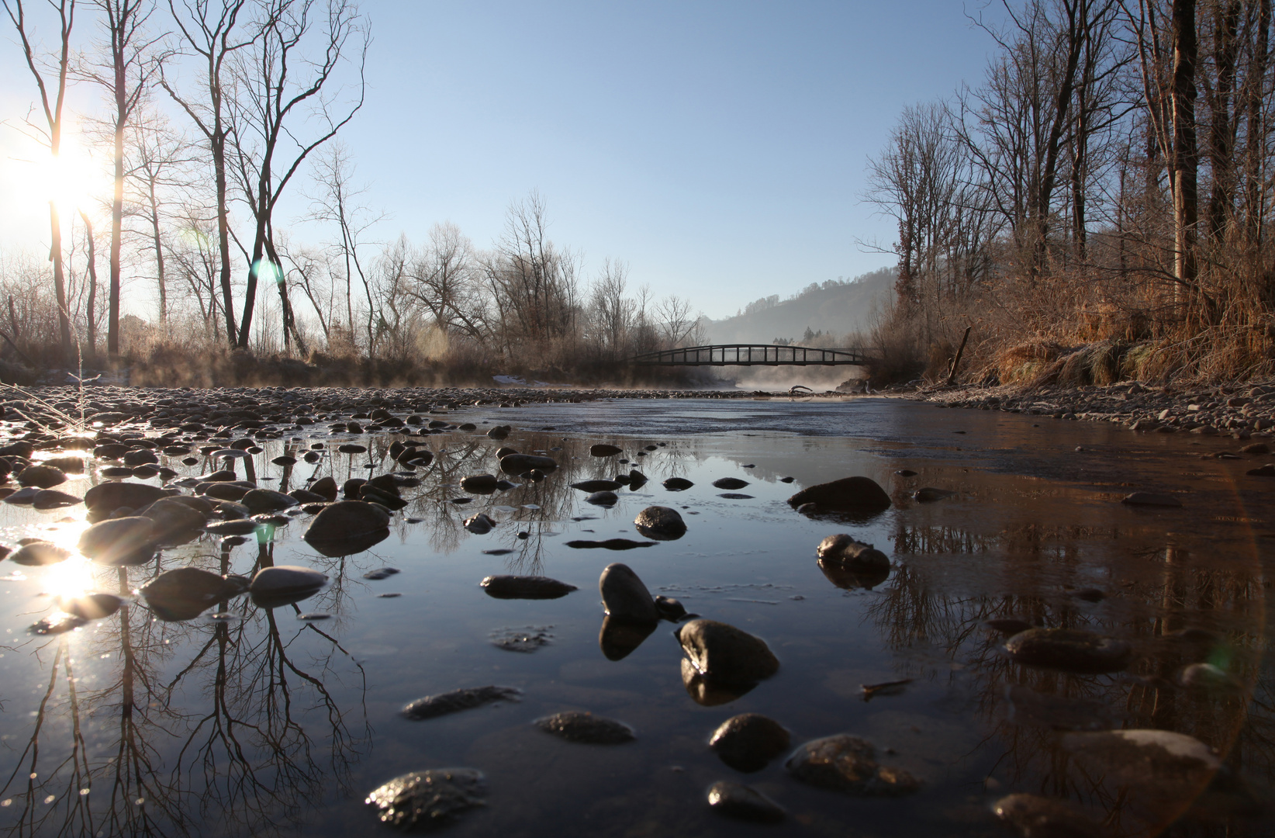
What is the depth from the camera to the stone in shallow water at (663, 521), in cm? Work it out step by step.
Edge pixels: (634, 523), (684, 523)
Actual span across the line of sight ≈ 21.4 cm
Span in pixels = 684 - 634 = 50 px
Focal length ≈ 650 px
Depth = focal length * actual span / span in pixels = 650 * 21.4 / 50 = 278.2 cm
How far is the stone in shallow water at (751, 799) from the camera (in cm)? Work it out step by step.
Edge pixels: (707, 794), (785, 812)
Actual span across the line of sight ≈ 12.2 cm
Span in pixels = sqrt((785 - 707)^2 + (812 - 794)^2) = 80 px
Depth = focal length * actual span / span in pixels = 650 * 12.2 / 80 = 99.1 cm
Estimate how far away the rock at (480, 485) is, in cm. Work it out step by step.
Edge pixels: (460, 484), (496, 484)
Actual span across the line of sight ≈ 21.8 cm
Span in pixels = 496 - 460 = 36 px
Depth = focal length * actual span / span in pixels = 650 * 21.8 / 36 = 393.6 cm
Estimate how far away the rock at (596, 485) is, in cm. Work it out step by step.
Edge pixels: (572, 487), (621, 484)
Actual span across the line of sight ≈ 28.5 cm
Span in pixels = sqrt((621 - 572)^2 + (487 - 484)^2) = 49 px
Depth = focal length * actual span / span in pixels = 650 * 28.5 / 49 = 378.1 cm
